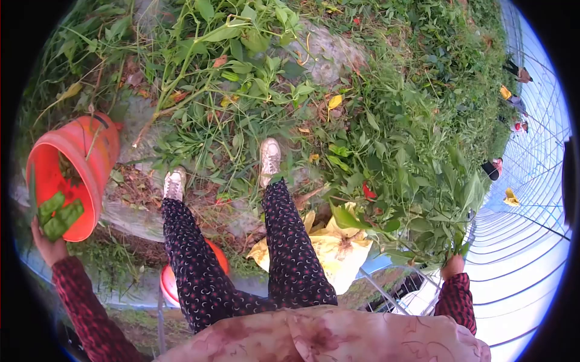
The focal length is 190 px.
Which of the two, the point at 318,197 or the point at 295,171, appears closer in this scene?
the point at 295,171

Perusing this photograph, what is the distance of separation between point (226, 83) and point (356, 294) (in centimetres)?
533.2

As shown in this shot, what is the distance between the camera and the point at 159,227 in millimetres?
708

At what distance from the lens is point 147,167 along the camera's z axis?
1.826 ft

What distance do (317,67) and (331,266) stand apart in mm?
1071

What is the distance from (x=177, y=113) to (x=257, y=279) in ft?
3.69

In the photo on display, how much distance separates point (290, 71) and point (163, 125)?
0.50 meters

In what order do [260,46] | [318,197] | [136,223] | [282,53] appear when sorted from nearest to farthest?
[260,46]
[282,53]
[136,223]
[318,197]

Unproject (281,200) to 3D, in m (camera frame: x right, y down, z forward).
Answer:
(-0.041, 0.064, 0.675)

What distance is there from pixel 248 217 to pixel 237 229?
109 mm

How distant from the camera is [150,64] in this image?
37.6 centimetres

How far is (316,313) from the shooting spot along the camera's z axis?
0.21 metres

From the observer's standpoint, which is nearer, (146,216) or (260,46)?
(260,46)

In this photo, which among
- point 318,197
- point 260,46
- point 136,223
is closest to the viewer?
point 260,46

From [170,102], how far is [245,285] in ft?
3.84

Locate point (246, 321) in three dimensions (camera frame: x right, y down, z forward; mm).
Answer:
(-58, 174, 180)

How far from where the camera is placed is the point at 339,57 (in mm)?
641

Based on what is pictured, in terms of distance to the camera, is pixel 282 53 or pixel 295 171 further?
pixel 295 171

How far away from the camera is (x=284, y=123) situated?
2.326 ft

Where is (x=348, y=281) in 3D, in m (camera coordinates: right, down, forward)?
(0.417, 0.745, 1.221)

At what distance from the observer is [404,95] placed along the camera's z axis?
0.61m

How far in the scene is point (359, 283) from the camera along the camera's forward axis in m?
4.09

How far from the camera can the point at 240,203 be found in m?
0.86
